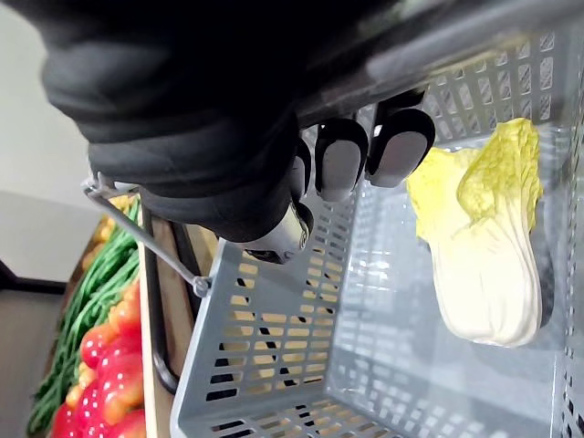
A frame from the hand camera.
(1) So how far away from us is the spot at (290, 213) in this picture? In inches, please. Digits only.
Solution: 3.9
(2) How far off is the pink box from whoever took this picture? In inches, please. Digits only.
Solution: No pink box in this image
(3) From where this photo was taken, how far away is the spot at (405, 85)? In inches, please. Digits only.
Solution: 2.5
(4) Would you say the pale Chinese cabbage lies more than 6.4 inches from where the camera is? Return a boolean.
Solution: True
